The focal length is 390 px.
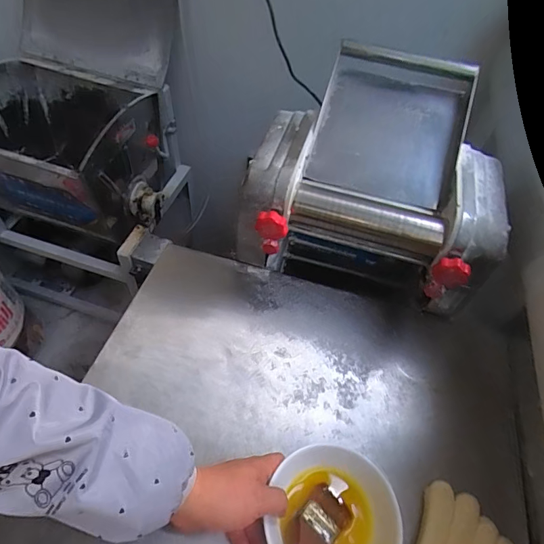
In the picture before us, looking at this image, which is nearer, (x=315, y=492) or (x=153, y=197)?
(x=315, y=492)

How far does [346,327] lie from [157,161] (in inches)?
33.24

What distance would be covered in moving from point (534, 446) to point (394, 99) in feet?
1.857

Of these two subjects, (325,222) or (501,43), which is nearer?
(325,222)

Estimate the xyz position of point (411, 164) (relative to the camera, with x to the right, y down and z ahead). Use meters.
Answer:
(0.222, -0.171, 0.621)

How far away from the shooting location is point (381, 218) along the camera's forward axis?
21.81 inches

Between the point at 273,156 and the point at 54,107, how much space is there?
795 mm

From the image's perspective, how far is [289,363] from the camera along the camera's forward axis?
0.583 meters

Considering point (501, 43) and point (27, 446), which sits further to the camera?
point (501, 43)

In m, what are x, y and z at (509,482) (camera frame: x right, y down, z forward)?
(0.301, 0.267, 0.497)

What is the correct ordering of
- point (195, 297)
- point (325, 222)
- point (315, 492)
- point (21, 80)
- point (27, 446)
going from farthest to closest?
point (21, 80)
point (195, 297)
point (325, 222)
point (315, 492)
point (27, 446)

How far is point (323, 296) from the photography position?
0.664 m

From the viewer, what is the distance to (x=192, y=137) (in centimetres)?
123.7

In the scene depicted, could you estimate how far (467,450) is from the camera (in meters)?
0.522

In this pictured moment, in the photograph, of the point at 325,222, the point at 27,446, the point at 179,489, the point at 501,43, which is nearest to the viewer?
the point at 27,446

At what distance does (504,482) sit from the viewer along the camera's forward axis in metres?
0.497

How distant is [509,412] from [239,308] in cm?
42.1

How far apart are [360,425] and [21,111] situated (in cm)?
106.1

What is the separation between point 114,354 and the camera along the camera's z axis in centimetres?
56.2

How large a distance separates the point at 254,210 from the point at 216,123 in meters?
0.741

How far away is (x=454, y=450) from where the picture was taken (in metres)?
0.522

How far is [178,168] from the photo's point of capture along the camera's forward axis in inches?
46.65

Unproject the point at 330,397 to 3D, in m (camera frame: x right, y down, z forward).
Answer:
(0.083, 0.179, 0.556)
